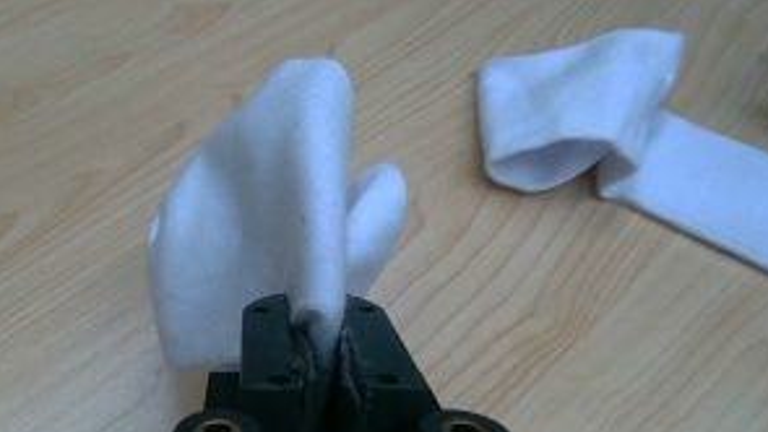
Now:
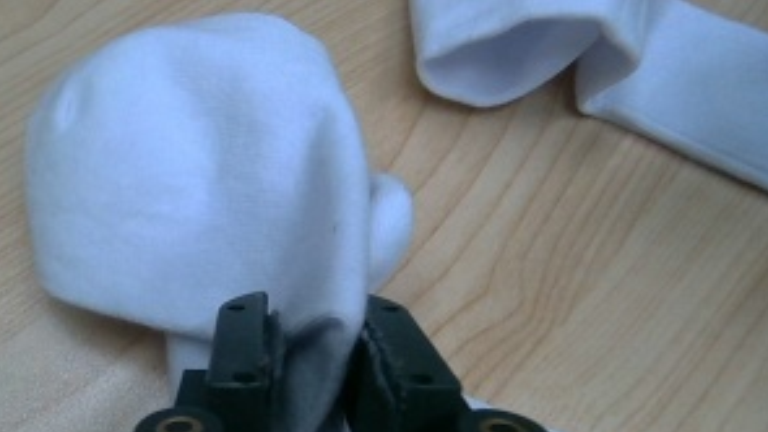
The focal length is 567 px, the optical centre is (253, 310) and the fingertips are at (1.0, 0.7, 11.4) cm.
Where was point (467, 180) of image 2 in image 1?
[519, 241]
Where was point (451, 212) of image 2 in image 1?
[508, 261]
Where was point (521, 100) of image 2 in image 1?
[558, 188]
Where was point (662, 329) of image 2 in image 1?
[655, 344]
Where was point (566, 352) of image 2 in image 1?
[586, 355]
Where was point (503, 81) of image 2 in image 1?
[545, 176]
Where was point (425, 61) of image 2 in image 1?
[492, 161]
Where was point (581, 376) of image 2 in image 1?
[596, 370]
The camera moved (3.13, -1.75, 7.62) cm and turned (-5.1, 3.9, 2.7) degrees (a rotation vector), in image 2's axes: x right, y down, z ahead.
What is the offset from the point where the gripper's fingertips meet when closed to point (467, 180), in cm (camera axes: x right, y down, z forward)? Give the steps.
In image 1: (519, 241)
Lens distortion: small
With the camera's turn undone = (519, 241) rotated by (5.1, -3.9, -2.7) degrees = (472, 180)
Shift in x = 472 − 467 = 5 px, too small to triangulate
Estimated depth ≈ 15.5 cm
Right of the camera = (x − centre x) × depth ÷ focal length = (467 − 253) × 15.5 ÷ 567 = 5.9 cm
Down from the camera = (y − centre y) × depth ÷ focal length = (180 − 310) × 15.5 ÷ 567 = -3.6 cm
From the fingertips = (right, down, depth) − fingertips = (5.9, -3.6, 15.5) − (1.0, 0.7, 11.4) = (4.9, -4.3, 4.1) cm
Is that point where the fingertips would close? no
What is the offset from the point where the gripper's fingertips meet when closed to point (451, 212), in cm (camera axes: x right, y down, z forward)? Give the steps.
In image 1: (508, 261)
Lens distortion: small, but there's too little parallax to triangulate reliably
Estimated depth ≈ 15.0 cm
Right of the camera = (x − centre x) × depth ÷ focal length = (451 − 253) × 15.0 ÷ 567 = 5.2 cm
Down from the camera = (y − centre y) × depth ÷ focal length = (212 − 310) × 15.0 ÷ 567 = -2.6 cm
From the fingertips = (right, down, depth) − fingertips = (5.2, -2.6, 15.0) − (1.0, 0.7, 11.4) = (4.2, -3.3, 3.6) cm
Is that point where the fingertips would close? no
